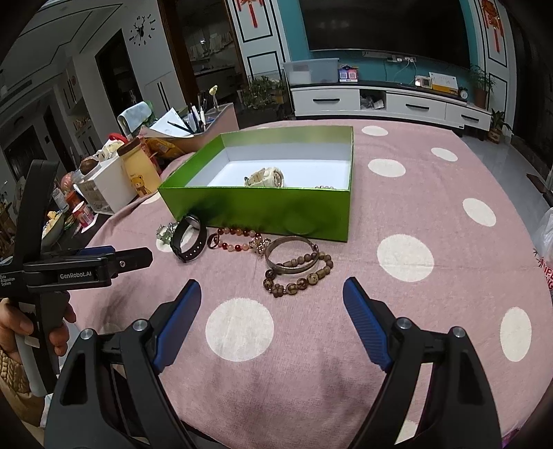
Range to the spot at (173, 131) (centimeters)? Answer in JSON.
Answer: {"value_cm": 47.3}
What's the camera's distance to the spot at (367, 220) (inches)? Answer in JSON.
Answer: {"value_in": 10.3}
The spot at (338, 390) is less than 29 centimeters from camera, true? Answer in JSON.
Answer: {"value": true}
